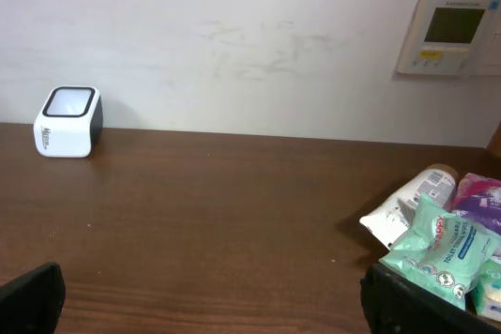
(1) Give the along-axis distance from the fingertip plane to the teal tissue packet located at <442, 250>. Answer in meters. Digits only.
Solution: 0.162
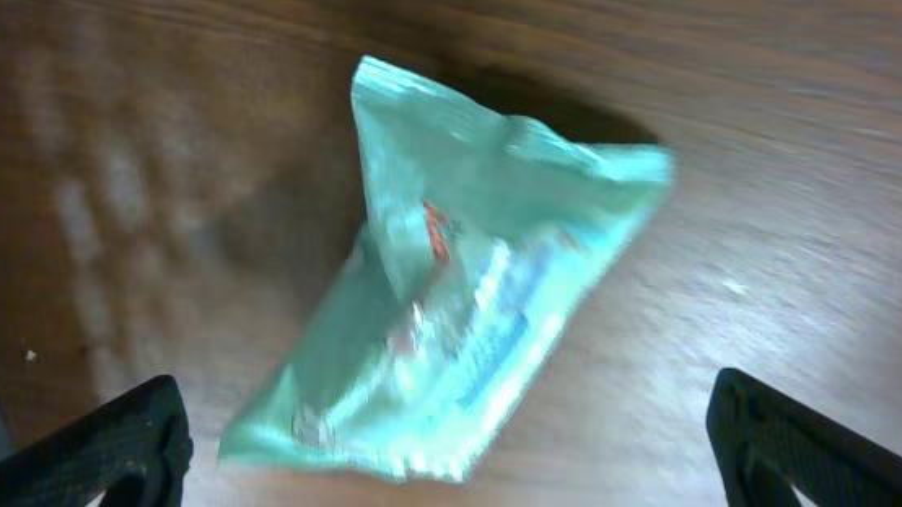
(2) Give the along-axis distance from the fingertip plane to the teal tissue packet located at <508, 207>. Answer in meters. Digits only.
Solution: 0.039
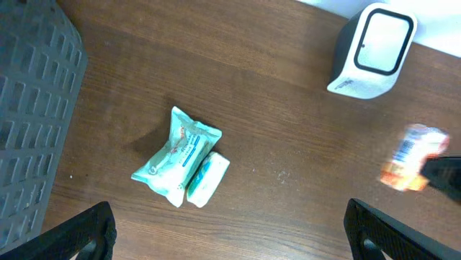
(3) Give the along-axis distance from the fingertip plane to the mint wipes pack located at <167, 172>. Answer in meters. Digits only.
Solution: 0.191
